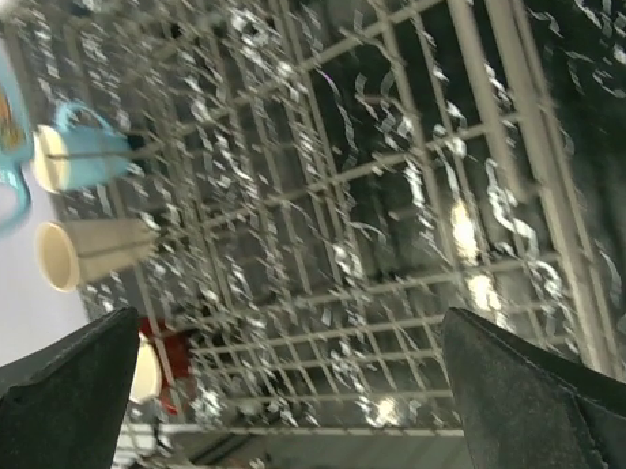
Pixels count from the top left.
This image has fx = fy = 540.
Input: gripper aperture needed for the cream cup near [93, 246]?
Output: Probably around 7.7 centimeters.
